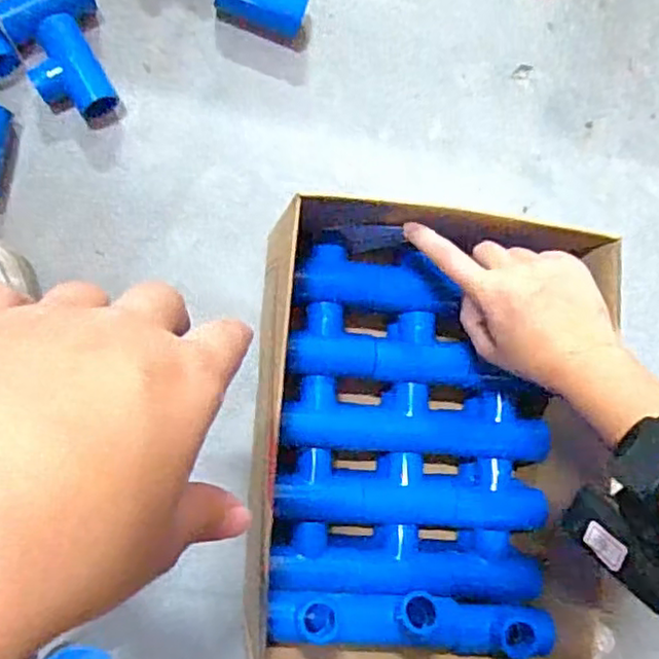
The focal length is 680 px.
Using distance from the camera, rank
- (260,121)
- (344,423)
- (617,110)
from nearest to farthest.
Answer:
(344,423) → (260,121) → (617,110)

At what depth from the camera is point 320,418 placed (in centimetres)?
47.8

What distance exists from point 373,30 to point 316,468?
0.346 meters

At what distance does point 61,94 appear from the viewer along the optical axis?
1.656 feet

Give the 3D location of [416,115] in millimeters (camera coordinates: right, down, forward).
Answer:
(70, -172, 560)

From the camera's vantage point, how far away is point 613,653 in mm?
573

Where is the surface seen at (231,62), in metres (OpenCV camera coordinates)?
(-0.077, -0.208, 0.532)

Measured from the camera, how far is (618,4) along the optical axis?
58.9 centimetres

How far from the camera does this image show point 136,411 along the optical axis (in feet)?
0.436

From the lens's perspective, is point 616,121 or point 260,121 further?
point 616,121

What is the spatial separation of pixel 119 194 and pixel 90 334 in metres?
0.404

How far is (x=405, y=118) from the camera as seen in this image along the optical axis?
21.96 inches

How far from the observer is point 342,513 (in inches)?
18.82

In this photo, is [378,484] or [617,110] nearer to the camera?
[378,484]

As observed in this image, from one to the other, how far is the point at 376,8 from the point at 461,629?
46.9 centimetres

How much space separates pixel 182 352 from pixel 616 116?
0.545 m

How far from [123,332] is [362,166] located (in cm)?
42.0

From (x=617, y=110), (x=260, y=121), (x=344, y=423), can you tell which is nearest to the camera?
(x=344, y=423)

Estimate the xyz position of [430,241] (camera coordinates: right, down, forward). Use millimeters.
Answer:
(62, -55, 428)

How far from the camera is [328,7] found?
0.545 m

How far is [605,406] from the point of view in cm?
38.0

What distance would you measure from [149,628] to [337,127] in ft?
1.373
